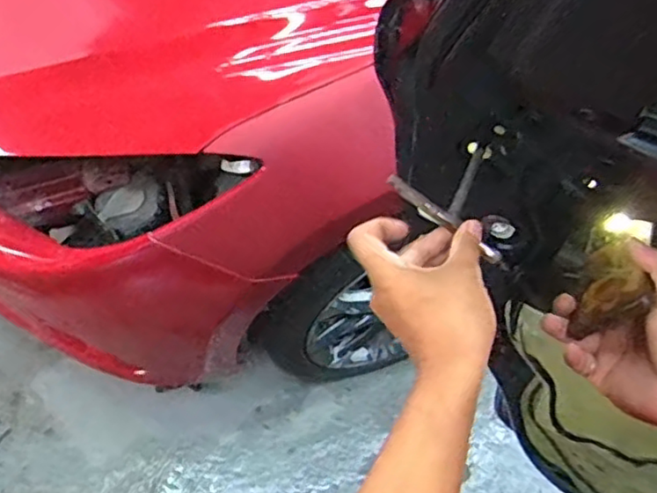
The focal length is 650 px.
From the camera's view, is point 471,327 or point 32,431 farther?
point 32,431

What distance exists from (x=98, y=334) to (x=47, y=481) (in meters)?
0.447

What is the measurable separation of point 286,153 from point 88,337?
58.3 centimetres

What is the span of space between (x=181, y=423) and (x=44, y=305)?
0.473 m

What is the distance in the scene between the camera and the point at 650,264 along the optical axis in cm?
51.7

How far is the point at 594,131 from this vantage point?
476mm

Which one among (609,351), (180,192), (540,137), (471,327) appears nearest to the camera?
(471,327)

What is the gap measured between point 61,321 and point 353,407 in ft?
2.271

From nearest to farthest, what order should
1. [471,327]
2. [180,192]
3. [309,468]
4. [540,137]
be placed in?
1. [471,327]
2. [540,137]
3. [180,192]
4. [309,468]

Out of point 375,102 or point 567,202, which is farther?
point 375,102

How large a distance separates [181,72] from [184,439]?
863mm

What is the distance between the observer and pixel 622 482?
34.75 inches

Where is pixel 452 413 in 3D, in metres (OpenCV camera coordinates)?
(0.084, 0.113, 0.436)

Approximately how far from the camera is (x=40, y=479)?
1.412m

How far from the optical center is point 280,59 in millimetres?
915

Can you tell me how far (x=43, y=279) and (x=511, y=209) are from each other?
0.791 meters

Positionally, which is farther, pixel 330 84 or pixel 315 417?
pixel 315 417

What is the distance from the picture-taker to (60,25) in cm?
99.7

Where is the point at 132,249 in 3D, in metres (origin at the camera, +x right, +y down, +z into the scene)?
(-0.302, 0.005, 0.991)

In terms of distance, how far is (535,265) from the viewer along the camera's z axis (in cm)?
62.8

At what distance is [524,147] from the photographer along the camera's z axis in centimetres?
52.8

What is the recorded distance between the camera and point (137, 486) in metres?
1.406

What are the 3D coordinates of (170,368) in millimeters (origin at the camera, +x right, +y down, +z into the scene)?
(-325, 250, 1316)
